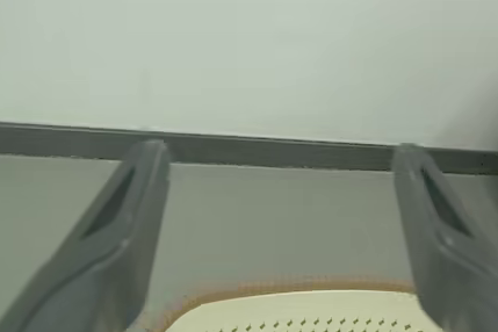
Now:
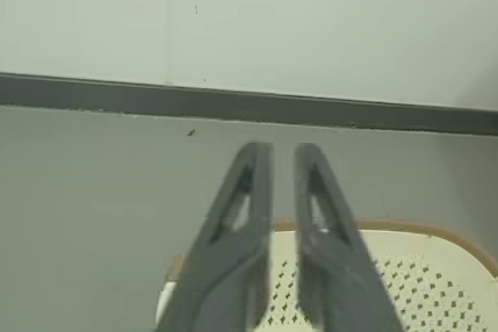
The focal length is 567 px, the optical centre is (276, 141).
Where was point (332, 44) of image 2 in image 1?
[309, 88]
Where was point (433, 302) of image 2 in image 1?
out of view
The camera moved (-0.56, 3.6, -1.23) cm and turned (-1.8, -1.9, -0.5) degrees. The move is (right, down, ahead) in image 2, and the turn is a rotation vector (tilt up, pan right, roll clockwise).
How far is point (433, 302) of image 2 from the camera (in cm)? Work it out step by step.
Match in image 1: out of view, so can't triangulate
Depth by eye ≈ 55.6 cm
